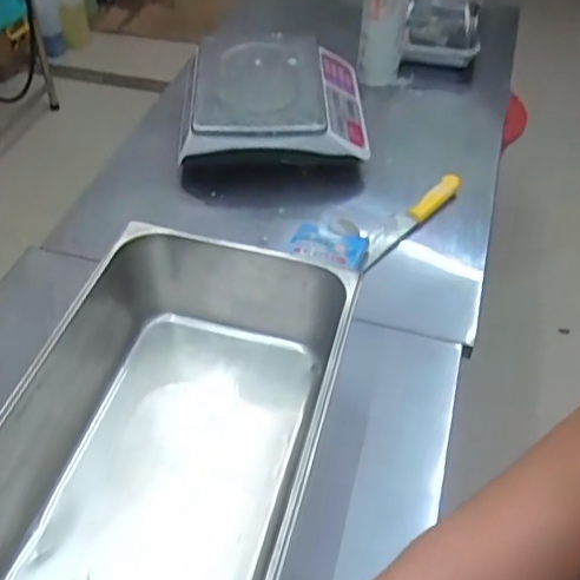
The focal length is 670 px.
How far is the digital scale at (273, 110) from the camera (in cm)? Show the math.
Edges: (180, 121), (366, 121)
Physical size ≈ 35.5 cm
Size in the image = 366 - 180 = 186 px
Distance from the camera = focal length · physical size / size in the image = 670 · 35.5 / 186 = 127.9 cm
